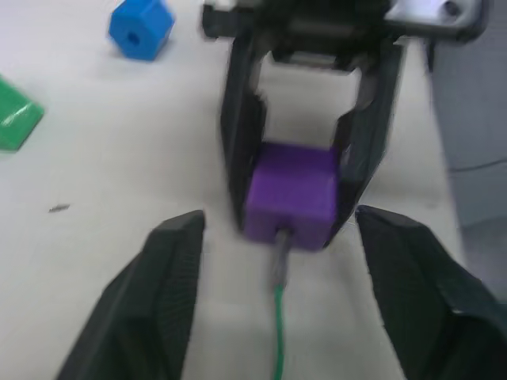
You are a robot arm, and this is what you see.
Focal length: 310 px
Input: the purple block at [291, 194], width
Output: 3.1 cm
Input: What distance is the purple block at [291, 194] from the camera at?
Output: 10.8 cm
